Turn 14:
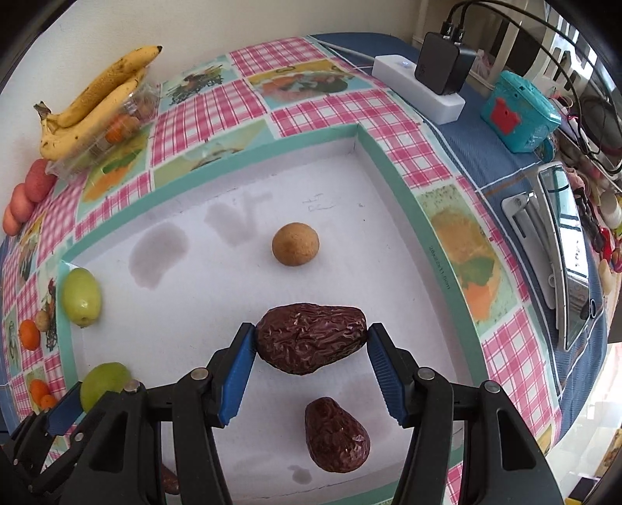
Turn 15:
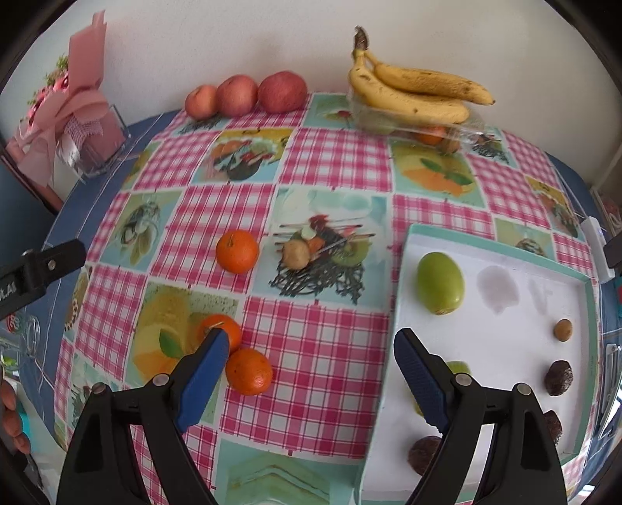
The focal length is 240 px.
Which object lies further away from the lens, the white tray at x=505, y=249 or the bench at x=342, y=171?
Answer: the bench
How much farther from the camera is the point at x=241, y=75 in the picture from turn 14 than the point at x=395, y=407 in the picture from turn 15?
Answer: 7.5 cm
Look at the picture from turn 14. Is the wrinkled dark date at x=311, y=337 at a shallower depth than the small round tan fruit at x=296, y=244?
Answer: yep
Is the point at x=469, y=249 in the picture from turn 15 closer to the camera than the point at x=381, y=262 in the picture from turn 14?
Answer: nope
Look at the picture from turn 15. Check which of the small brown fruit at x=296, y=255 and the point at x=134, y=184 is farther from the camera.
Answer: the point at x=134, y=184
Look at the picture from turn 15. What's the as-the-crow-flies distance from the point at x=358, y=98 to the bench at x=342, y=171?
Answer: 10.0 cm
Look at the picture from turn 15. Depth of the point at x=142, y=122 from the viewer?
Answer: 39.9 cm
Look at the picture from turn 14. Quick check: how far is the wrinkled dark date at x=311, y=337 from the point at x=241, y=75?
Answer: 31.7 cm
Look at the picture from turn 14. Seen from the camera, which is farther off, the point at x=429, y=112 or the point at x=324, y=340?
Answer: the point at x=429, y=112
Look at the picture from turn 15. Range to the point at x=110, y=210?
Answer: 27.2 cm
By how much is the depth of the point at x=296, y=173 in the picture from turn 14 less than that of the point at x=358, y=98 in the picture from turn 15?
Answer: 6.2 cm
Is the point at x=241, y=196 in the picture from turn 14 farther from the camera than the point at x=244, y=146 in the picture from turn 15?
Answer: nope
